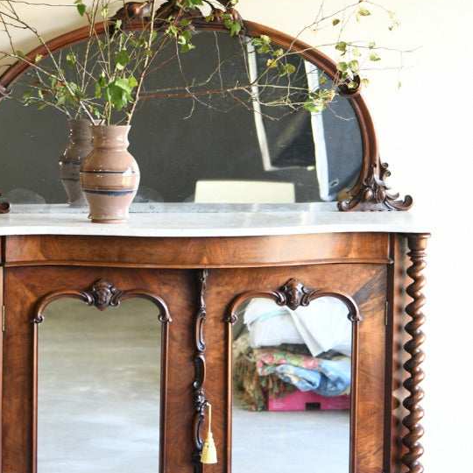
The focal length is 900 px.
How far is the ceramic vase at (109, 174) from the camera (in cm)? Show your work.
Opposite edges: (111, 125), (111, 223)
Real size ≈ 27.4 cm
Apparent size = 223 - 125 = 98 px
Distance = focal length · real size / apparent size = 900 · 27.4 / 98 = 251.6 cm
